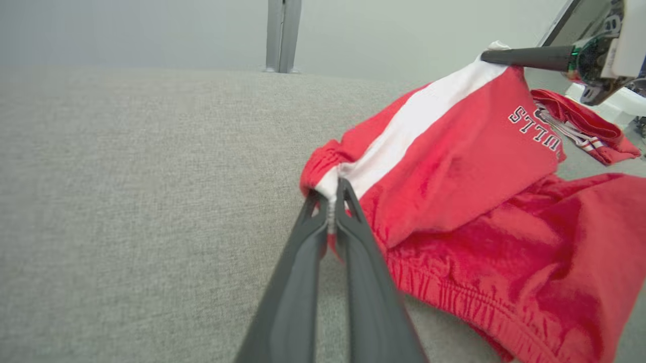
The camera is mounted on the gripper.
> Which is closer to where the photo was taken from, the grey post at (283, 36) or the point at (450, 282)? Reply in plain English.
Looks like the point at (450, 282).
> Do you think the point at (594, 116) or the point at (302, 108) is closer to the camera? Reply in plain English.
That's the point at (302, 108).
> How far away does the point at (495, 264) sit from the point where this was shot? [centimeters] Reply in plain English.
The camera is 15.8 centimeters from the point at (495, 264).
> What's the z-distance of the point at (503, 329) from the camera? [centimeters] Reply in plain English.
Estimated at 13.0 centimeters.
